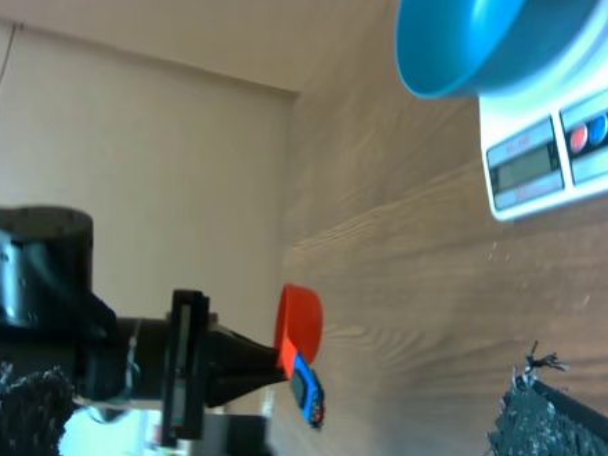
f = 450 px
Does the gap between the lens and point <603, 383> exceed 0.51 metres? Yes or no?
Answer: No
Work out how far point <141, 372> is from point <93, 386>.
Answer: 0.030 metres
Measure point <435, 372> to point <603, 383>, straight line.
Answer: 0.176 metres
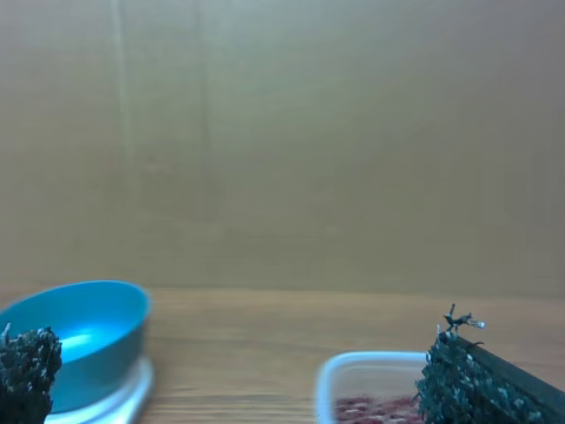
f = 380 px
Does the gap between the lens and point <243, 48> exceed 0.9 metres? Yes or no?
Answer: No
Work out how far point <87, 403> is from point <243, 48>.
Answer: 0.488 metres
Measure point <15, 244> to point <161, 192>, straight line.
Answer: 0.328 metres
